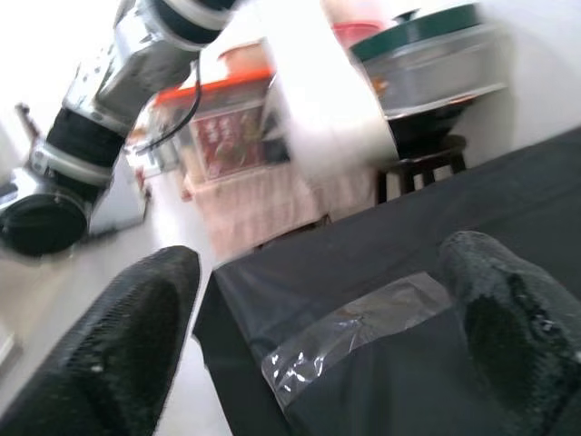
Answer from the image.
[INFO] nearest to cam (the wrapper at pixel x=355, y=331|the point at x=497, y=249): The point at x=497, y=249
